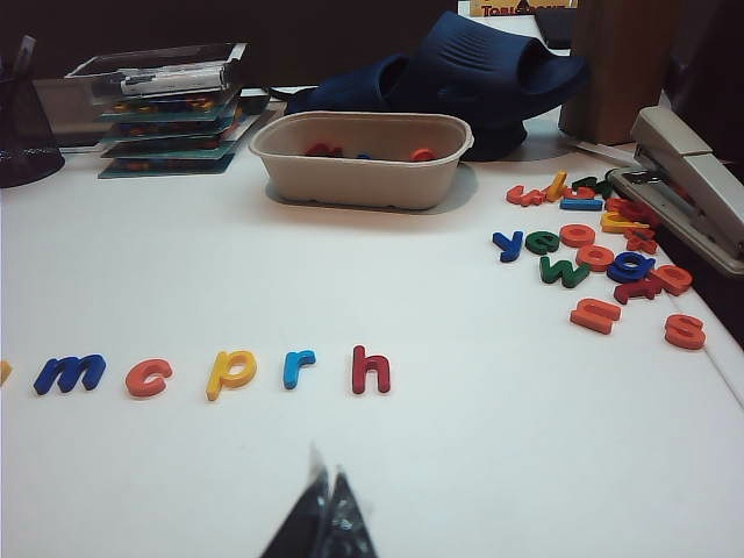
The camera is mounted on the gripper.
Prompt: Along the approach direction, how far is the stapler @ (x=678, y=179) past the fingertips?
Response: About 30.7 cm.

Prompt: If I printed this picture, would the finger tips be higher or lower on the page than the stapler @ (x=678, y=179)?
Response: Lower.

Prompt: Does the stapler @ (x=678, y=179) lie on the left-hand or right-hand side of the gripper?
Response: Right!

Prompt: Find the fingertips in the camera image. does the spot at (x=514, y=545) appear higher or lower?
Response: Lower.

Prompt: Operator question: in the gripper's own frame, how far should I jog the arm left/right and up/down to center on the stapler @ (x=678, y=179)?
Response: 21.9 cm to the right / 5.9 cm down.

